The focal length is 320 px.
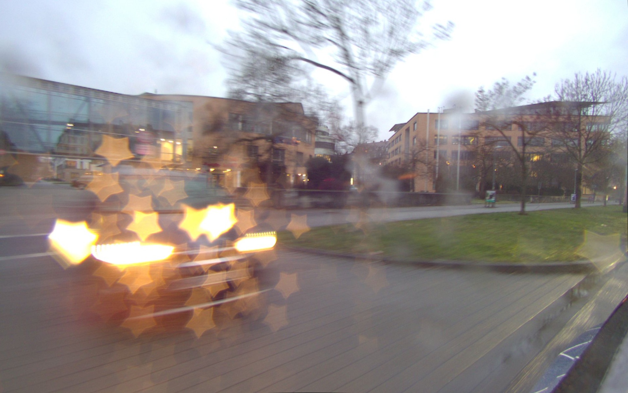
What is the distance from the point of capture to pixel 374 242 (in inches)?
279

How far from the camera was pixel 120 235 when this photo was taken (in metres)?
2.99

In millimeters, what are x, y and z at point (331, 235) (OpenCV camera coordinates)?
(507, 982, 7696)

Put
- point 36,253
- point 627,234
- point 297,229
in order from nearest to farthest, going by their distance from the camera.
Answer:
1. point 36,253
2. point 297,229
3. point 627,234

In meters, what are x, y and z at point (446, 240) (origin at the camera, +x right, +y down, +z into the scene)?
(3.31, 1.10, 7.83)

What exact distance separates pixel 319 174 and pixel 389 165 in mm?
9218

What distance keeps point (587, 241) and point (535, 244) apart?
2344 millimetres

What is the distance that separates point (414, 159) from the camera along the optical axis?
31.3 m

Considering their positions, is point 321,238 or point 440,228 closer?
point 321,238

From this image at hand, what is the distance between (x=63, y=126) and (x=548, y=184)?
71743 millimetres

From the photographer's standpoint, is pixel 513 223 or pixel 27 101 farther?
pixel 27 101

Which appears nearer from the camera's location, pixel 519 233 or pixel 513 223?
pixel 519 233

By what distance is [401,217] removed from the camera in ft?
42.6

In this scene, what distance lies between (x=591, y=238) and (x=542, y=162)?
50.9m

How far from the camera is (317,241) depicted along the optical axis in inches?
278

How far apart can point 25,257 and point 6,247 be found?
1.11m

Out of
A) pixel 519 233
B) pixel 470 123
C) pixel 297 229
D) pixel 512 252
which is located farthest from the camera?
pixel 470 123

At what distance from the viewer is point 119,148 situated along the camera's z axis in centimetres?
1439

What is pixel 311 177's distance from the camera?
26.6 m

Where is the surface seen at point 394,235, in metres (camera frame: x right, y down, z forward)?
(2.09, 1.00, 7.98)

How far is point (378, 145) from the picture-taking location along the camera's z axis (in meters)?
26.0

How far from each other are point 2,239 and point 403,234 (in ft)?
28.3

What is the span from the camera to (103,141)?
14.0m
